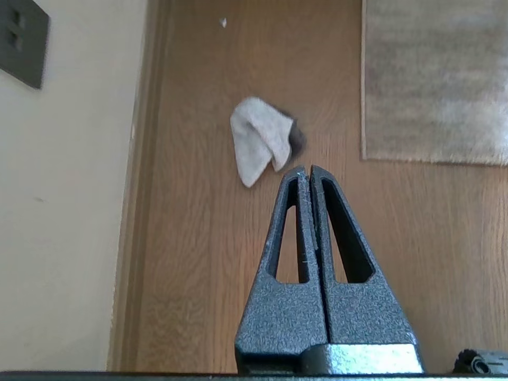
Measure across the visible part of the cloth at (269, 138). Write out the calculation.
Real size ≈ 10.2 cm
Edges: (234, 144), (289, 136)
Size in the image = √((289 - 234)² + (144 - 136)²) = 56 px
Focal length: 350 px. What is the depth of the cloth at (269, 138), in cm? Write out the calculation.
Distance from the camera = focal length × real size / size in the image = 350 × 10.2 / 56 = 63.7 cm
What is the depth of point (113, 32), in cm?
50.6
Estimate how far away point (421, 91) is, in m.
0.671
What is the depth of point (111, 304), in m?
0.555
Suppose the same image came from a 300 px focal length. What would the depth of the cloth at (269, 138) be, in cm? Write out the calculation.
Distance from the camera = focal length × real size / size in the image = 300 × 10.2 / 56 = 54.6 cm
